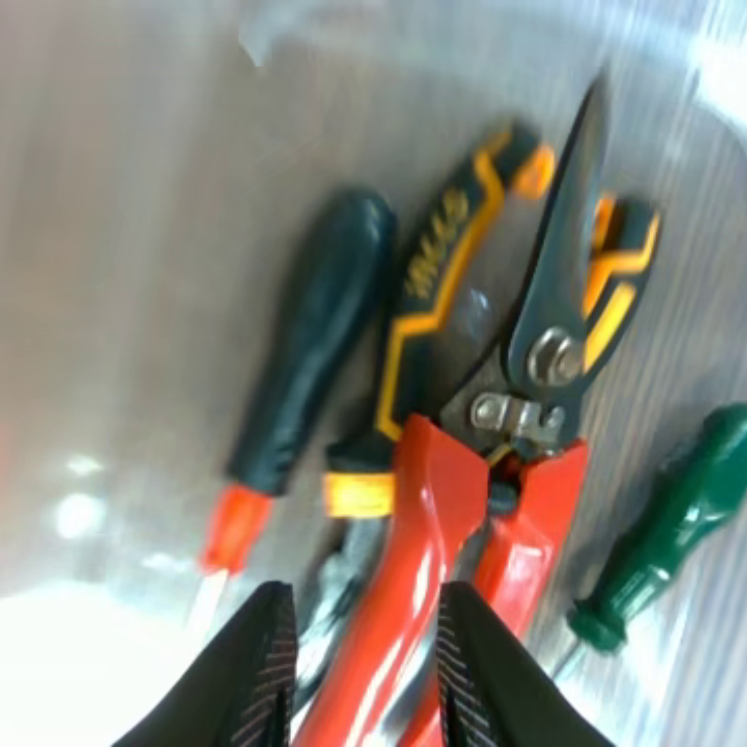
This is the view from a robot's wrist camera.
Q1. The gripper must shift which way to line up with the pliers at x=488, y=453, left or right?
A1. right

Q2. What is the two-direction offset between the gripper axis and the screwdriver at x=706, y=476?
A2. right by 8.3cm and down by 2.2cm

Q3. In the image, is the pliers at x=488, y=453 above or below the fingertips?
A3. above

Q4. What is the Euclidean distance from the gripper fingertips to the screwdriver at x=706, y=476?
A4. approximately 10.8cm

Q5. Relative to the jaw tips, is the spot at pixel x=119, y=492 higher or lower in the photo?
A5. higher

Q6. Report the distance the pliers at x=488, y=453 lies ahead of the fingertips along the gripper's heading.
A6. approximately 5.8cm

